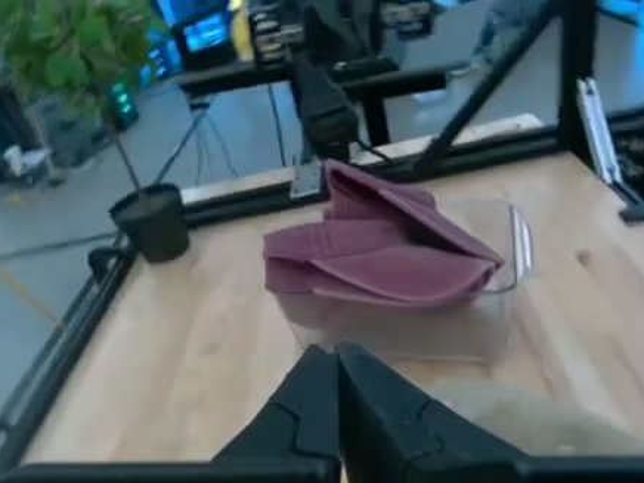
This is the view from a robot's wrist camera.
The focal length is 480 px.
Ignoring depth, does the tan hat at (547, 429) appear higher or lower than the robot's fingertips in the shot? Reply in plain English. The tan hat at (547, 429) is lower in the shot.
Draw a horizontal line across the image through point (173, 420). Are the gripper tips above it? Yep.
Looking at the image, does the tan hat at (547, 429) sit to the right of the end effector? Yep
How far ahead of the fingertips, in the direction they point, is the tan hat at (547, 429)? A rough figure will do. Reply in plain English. The fingertips would draw even with the tan hat at (547, 429) after a forward move of 11cm.
